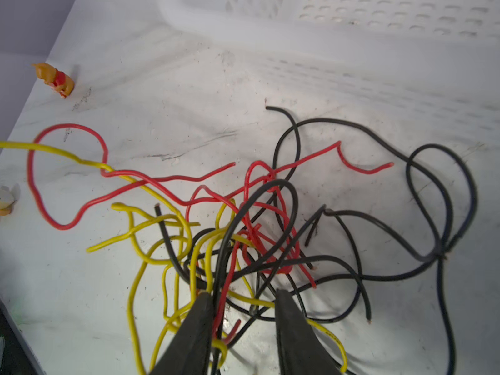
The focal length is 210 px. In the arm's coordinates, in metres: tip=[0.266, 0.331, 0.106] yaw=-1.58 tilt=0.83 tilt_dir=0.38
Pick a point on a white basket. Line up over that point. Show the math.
White basket: at (443, 63)
Where the gripper would land: (270, 283)
Offset right in the picture ≈ 0.081 m
Offset up in the picture ≈ 0.075 m
Picture right, in the arm's axes = (cos(yaw), sin(yaw)) = (cos(-1.58), sin(-1.58)) = (-0.009, -1.000)
Picture up, in the arm's axes = (-sin(yaw), cos(yaw)) = (1.000, -0.009)
Move = offset right × picture right + offset up × picture up = 0.081 × (-0.009, -1.000) + 0.075 × (1.000, -0.009) = (0.074, -0.082) m
Target = tip + move = (0.266, 0.331) + (0.074, -0.082) = (0.340, 0.249) m
Distance to move = √(0.074² + (-0.082)²) = 0.110 m
Lined up already (within 0.02 m)? 0.110 ≥ 0.02, so no
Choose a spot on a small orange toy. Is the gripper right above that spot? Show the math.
Small orange toy: at (56, 78)
Where the gripper would land: (270, 283)
Offset right in the picture ≈ -0.324 m
Offset up in the picture ≈ 0.258 m
Picture right, in the arm's axes = (cos(yaw), sin(yaw)) = (cos(-1.58), sin(-1.58)) = (-0.009, -1.000)
Picture up, in the arm's axes = (-sin(yaw), cos(yaw)) = (1.000, -0.009)
Move = offset right × picture right + offset up × picture up = -0.324 × (-0.009, -1.000) + 0.258 × (1.000, -0.009) = (0.261, 0.322) m
Target = tip + move = (0.266, 0.331) + (0.261, 0.322) = (0.527, 0.653) m
Distance to move = √(0.261² + 0.322²) = 0.414 m
Lined up (within 0.02 m)? 0.414 ≥ 0.02, so no
